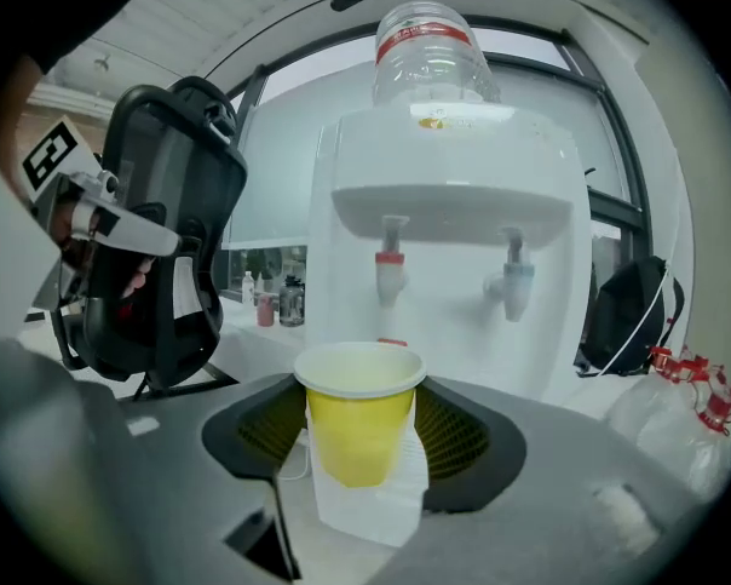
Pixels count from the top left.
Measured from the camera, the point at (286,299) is 74.6 cm away.
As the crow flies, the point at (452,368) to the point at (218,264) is 147.8 cm.
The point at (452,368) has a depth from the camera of 17.9 cm.
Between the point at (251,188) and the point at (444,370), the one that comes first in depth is the point at (444,370).
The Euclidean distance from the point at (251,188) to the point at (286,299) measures 90.7 cm.
